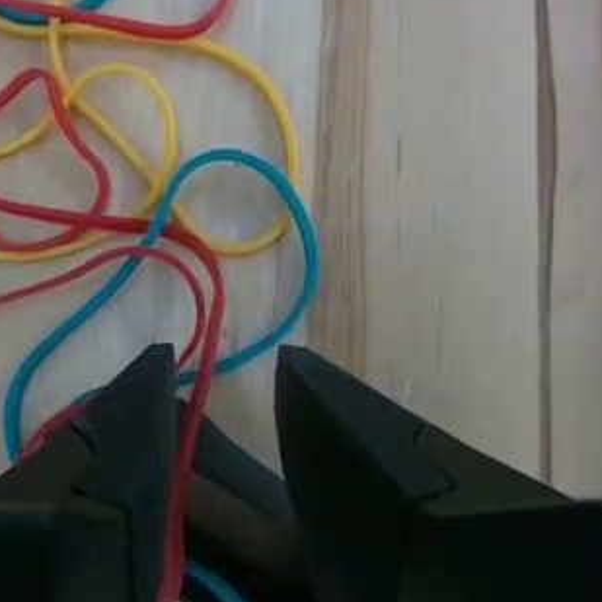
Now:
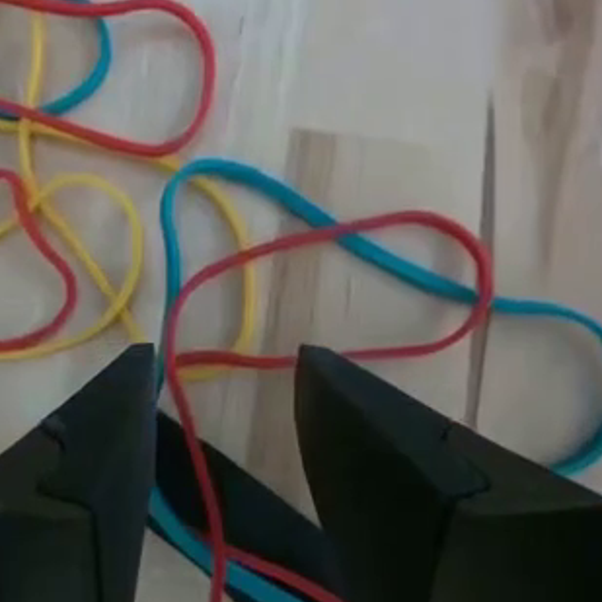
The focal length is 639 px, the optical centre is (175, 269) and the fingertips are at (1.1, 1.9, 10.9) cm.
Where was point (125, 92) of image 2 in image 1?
out of view
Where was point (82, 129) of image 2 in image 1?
[110, 19]
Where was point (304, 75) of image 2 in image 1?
out of view
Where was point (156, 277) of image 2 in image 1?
[194, 157]
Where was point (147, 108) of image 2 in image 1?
out of view
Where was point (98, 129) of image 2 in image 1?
[125, 17]
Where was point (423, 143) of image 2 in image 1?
out of view
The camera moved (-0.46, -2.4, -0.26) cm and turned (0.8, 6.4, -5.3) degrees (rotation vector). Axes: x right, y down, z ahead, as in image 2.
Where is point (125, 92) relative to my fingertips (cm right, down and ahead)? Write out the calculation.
In image 1: out of view, so can't triangulate
Estimated depth ≈ 14.8 cm
Right of the camera = (x - centre x) × depth / focal length = (125 - 175) × 14.8 / 639 = -1.2 cm
Down from the camera = (y - centre y) × depth / focal length = (92 - 269) × 14.8 / 639 = -4.1 cm
From the fingertips = (right, down, depth) - fingertips = (-1.2, -4.1, 14.8) - (1.1, 1.9, 10.9) = (-2.3, -6.0, 3.9) cm
Between the fingers? no
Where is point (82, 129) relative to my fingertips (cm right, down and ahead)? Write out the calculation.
In image 1: (110, 19)
Lens distortion: small
With the camera's turn undone = (110, 19) rotated by (-0.8, -6.4, 5.3) degrees = (61, 17)
Parallax in y = 17 - 129 = -112 px
Pixels from centre = 17 - 269 = -252 px
Depth = (focal length × move down - pixels from centre × move ahead) / parallax = (639 × (-2.4) - (-252) × (-0.26)) / (-112) = (-1533.6 - 65.52) / (-112) = -1599.12 / (-112) = 14.3 cm
Right of the camera = (x - centre x) × depth / focal length = (82 - 175) × 14.3 / 639 = -2.1 cm
Down from the camera = (y - centre y) × depth / focal length = (129 - 269) × 14.3 / 639 = -3.1 cm
From the fingertips = (right, down, depth) - fingertips = (-2.1, -3.1, 14.3) - (1.1, 1.9, 10.9) = (-3.2, -5.0, 3.4) cm
Between the fingers? no
